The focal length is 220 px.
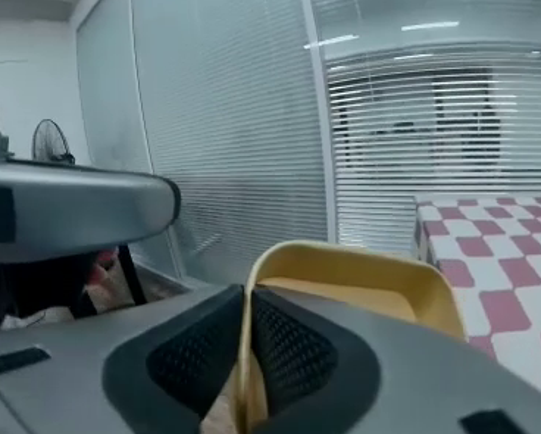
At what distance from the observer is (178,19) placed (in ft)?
2.549

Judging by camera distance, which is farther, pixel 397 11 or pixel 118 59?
pixel 118 59

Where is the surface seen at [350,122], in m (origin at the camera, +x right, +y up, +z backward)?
(0.276, 0.310, -0.686)

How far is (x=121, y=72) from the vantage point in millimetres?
1083

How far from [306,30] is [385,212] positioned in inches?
27.72

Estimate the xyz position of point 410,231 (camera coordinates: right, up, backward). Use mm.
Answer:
(491, -63, -723)

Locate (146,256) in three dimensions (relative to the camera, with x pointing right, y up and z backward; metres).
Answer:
(-1.010, -0.352, -1.675)

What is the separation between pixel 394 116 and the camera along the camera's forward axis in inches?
24.21

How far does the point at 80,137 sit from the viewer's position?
62.35 inches

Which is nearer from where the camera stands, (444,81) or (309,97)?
(444,81)

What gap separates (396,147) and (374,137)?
0.261ft

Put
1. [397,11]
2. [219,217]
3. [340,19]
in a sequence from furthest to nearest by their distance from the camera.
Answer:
[219,217] → [340,19] → [397,11]

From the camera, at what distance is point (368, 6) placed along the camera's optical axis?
19.38 inches

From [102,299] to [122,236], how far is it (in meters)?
1.856

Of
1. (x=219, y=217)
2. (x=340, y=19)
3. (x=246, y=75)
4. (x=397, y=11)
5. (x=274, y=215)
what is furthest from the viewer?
(x=219, y=217)

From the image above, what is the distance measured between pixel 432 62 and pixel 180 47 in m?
1.079

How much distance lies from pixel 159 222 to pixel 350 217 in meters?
0.812

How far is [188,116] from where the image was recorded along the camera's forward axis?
0.971 m

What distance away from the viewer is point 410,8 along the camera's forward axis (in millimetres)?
440

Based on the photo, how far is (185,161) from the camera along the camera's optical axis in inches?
42.91

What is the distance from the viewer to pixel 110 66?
43.99 inches

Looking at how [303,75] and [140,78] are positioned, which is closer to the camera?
[303,75]

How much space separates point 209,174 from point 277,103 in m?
0.485
